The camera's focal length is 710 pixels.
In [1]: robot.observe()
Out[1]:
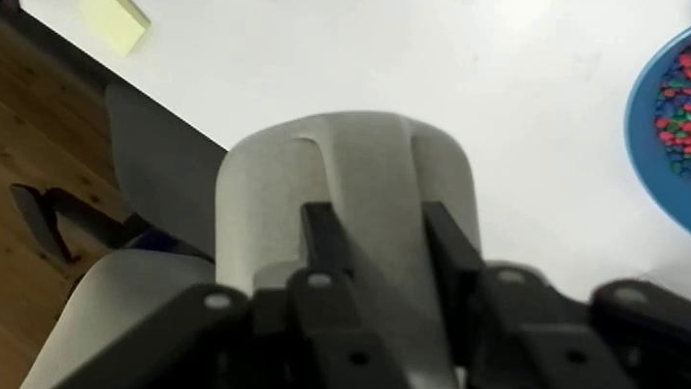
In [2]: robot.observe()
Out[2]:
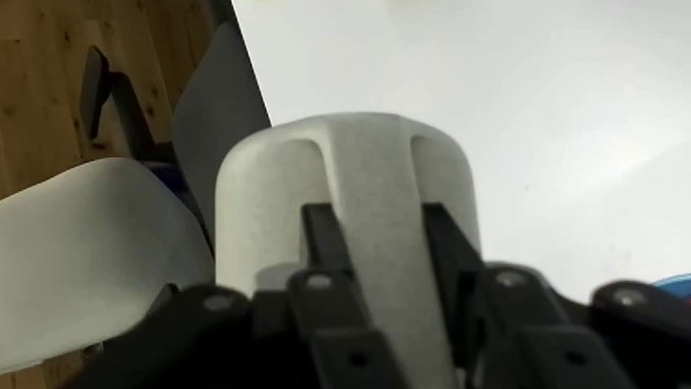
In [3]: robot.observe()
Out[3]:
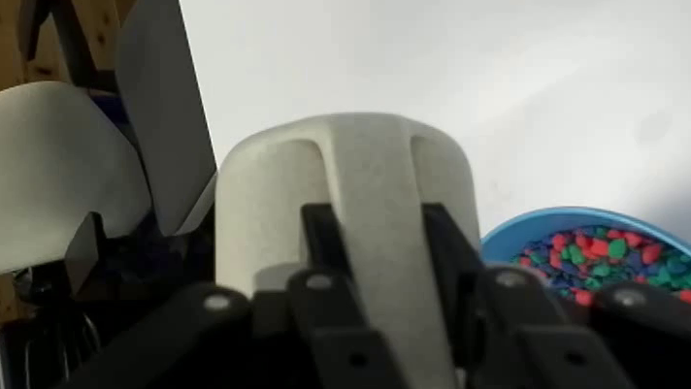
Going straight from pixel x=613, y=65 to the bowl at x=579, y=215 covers 3.3 in.
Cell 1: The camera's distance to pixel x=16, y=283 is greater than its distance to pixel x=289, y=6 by 65.1 in.
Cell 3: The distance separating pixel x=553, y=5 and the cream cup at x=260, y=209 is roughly 10.4 in.
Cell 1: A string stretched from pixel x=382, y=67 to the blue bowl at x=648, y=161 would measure 8.7 in.
